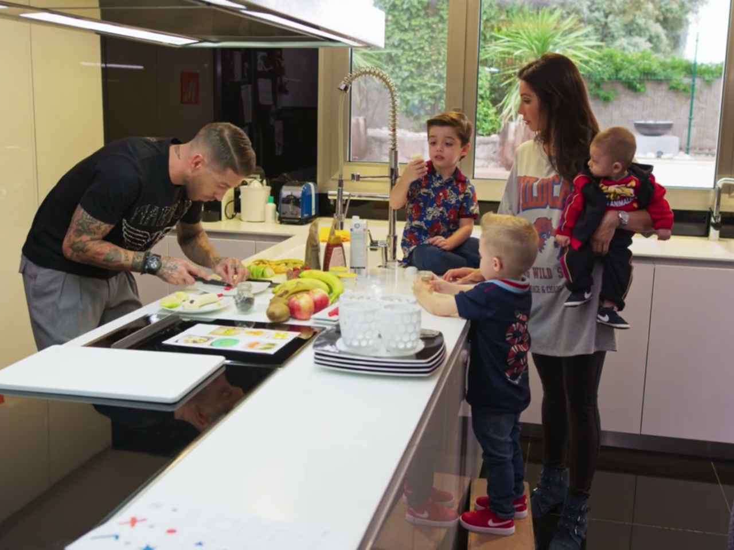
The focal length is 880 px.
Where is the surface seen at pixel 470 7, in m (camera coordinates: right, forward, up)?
(0.51, 4.32, 1.32)

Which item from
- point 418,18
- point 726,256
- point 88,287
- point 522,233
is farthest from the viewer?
point 418,18

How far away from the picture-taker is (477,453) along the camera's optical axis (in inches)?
118

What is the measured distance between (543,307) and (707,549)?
108 centimetres

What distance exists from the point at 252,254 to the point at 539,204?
1.80 metres

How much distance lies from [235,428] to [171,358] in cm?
40

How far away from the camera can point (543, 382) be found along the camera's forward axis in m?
2.90

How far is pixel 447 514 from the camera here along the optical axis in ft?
7.16

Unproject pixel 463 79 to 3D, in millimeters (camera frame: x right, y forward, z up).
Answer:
(484, 4385, 978)

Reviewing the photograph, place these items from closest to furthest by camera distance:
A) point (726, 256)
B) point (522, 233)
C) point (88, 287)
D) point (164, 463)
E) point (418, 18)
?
point (164, 463) < point (522, 233) < point (88, 287) < point (726, 256) < point (418, 18)

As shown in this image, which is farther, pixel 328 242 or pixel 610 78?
pixel 610 78

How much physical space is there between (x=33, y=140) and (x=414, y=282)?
6.00ft

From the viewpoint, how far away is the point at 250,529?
119 centimetres

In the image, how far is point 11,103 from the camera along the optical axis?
337 centimetres

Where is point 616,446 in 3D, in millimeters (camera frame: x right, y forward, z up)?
(1120, 3932, -772)

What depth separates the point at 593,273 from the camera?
265 cm

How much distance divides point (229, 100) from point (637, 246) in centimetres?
212

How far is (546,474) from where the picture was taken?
10.1ft

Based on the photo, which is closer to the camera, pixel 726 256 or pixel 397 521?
pixel 397 521

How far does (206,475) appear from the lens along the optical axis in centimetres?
138

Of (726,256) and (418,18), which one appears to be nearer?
(726,256)

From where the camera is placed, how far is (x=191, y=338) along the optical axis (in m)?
2.12

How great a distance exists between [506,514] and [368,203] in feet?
7.53
